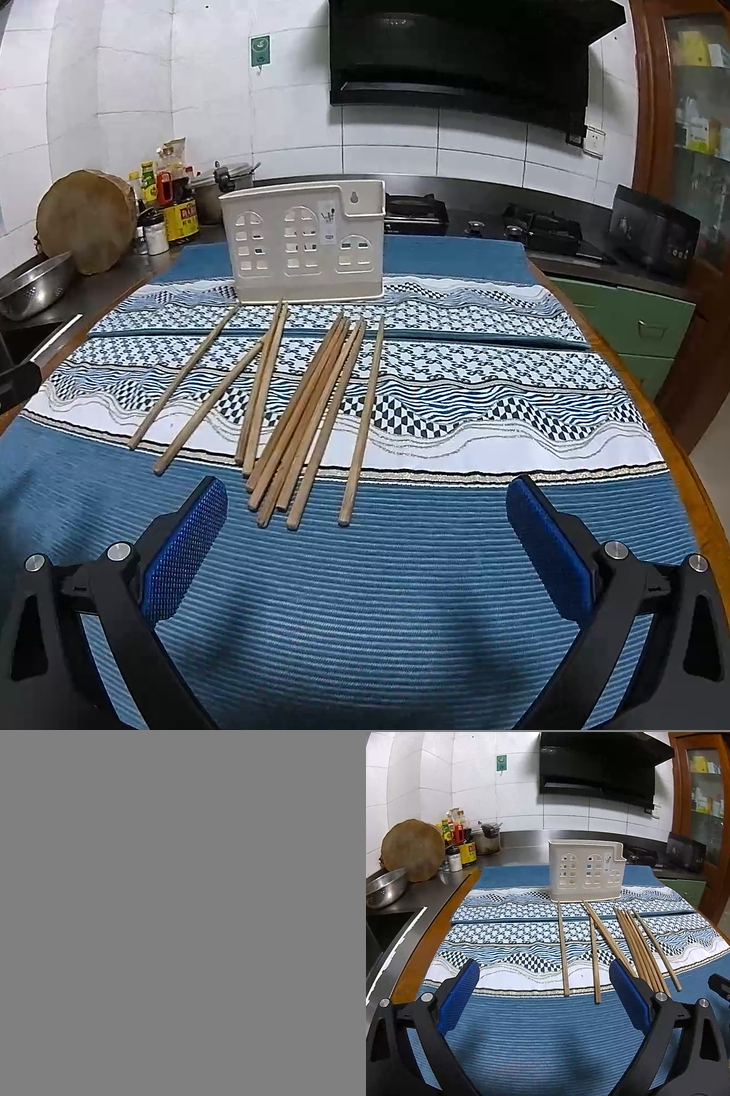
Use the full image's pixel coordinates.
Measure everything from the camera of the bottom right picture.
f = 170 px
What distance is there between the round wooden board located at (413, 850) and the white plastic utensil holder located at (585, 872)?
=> About 29 inches.
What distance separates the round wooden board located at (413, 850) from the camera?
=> About 22 inches.
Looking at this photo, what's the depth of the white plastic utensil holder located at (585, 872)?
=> About 15 inches.
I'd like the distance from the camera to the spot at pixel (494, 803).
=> About 38 inches.
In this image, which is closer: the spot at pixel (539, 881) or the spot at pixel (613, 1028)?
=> The spot at pixel (613, 1028).
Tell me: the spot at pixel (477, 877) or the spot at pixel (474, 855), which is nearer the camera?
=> The spot at pixel (477, 877).
